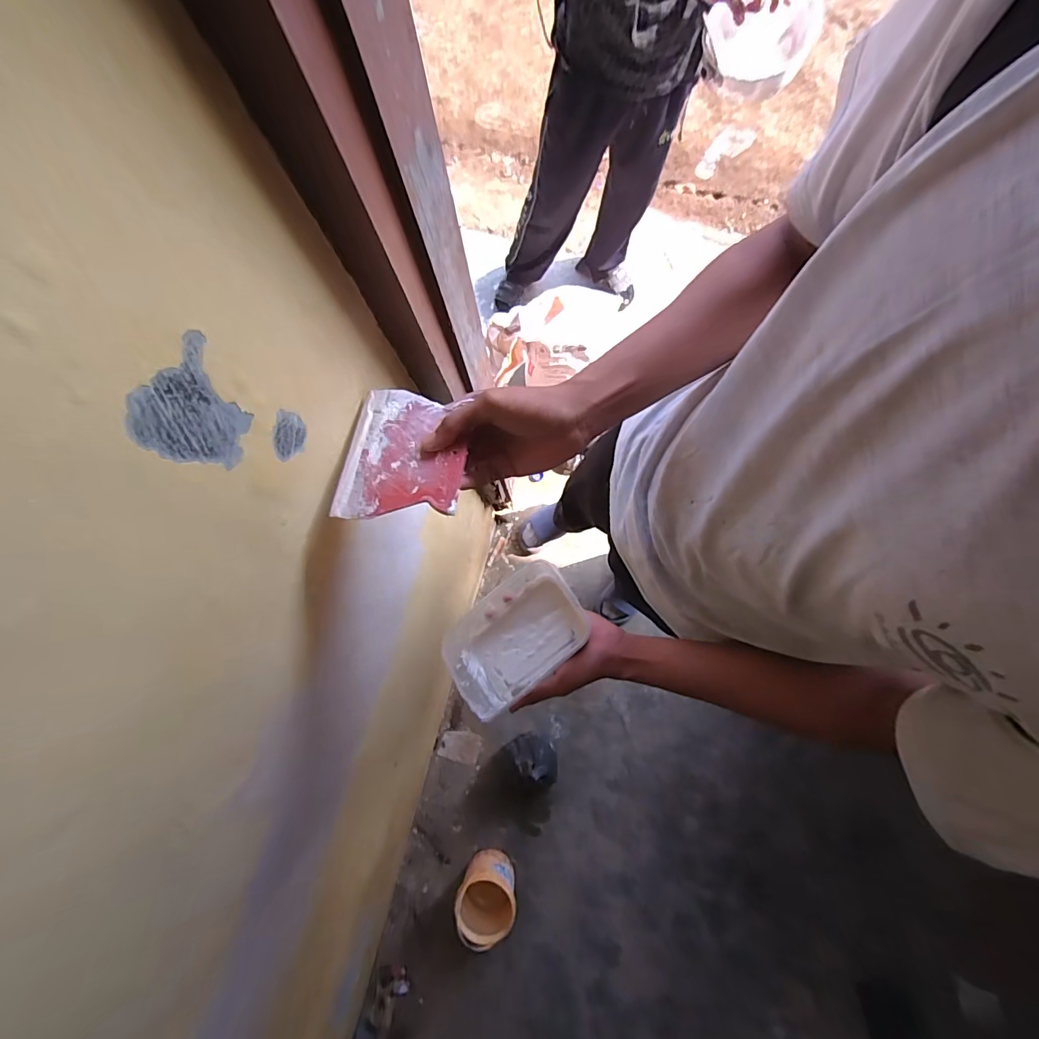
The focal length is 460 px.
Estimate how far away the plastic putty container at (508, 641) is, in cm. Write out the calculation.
Endpoints: (455, 686), (571, 590)
True span ≈ 18.0 cm
Span in the image = sqrt((571 - 455)^2 + (686 - 590)^2) = 151 px
Depth = focal length * true span / span in the image = 460 * 18.0 / 151 = 54.8 cm
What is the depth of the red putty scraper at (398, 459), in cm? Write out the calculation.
Endpoints: (345, 457), (466, 456)
True span ≈ 10.0 cm
Span in the image = sqrt((466 - 345)^2 + (457 - 456)^2) = 121 px
Depth = focal length * true span / span in the image = 460 * 10.0 / 121 = 38.0 cm
